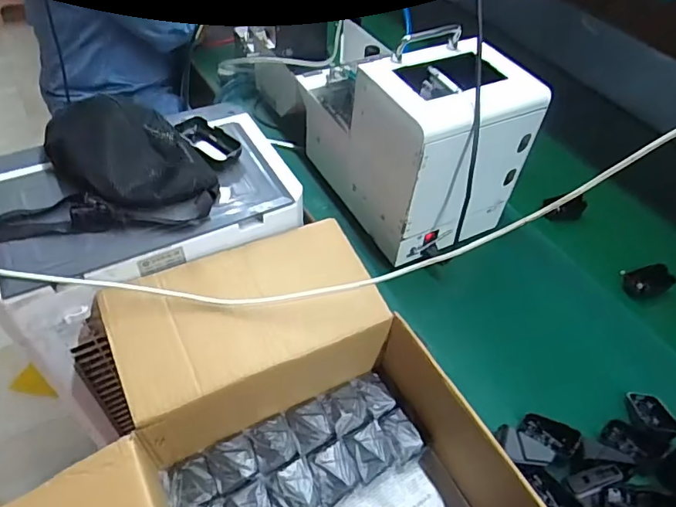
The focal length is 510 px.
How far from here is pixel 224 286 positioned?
0.711m

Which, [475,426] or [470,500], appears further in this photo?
[470,500]

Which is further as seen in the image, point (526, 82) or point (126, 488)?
point (526, 82)

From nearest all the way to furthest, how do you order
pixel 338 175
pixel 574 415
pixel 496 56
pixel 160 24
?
1. pixel 496 56
2. pixel 574 415
3. pixel 338 175
4. pixel 160 24

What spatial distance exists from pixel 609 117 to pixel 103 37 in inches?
52.90

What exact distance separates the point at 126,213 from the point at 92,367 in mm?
299

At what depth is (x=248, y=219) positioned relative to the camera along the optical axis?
72.4 centimetres

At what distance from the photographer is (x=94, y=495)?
0.554 m

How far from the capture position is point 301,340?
66.4cm

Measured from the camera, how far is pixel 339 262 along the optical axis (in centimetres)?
76.4

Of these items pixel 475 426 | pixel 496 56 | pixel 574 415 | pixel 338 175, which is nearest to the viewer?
pixel 475 426

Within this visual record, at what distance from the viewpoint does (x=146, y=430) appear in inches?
24.04

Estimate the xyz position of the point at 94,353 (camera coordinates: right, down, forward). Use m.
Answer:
(-0.380, 0.156, 0.791)

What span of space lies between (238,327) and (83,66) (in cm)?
89.8

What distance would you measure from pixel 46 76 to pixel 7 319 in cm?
84.8

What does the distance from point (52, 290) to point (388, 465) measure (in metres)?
0.511

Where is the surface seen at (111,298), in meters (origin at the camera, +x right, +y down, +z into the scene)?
(-0.293, 0.058, 0.655)

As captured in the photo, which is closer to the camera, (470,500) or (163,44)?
(470,500)

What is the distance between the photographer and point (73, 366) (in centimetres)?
76.8

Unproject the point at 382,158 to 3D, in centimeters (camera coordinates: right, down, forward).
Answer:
(6.5, -13.9, 74.2)

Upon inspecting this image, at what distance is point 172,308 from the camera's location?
664mm

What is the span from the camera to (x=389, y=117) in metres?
0.674

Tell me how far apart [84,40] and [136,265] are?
2.558ft
